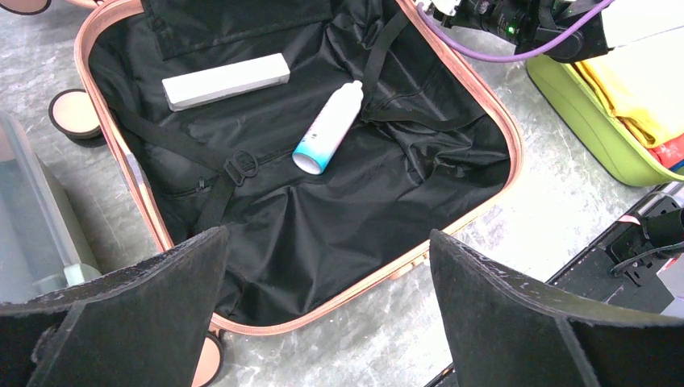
[request] Which direction and how far sideways to align the fingertips with the bottle at pixel (314, 151)? Report lengths in inches. Use signs: + is left.
[reply] +1.1
[request] The bottle at pixel (314, 151) — how far ahead of the fingertips along the approach axis? Report lengths in inches.
[reply] 9.2
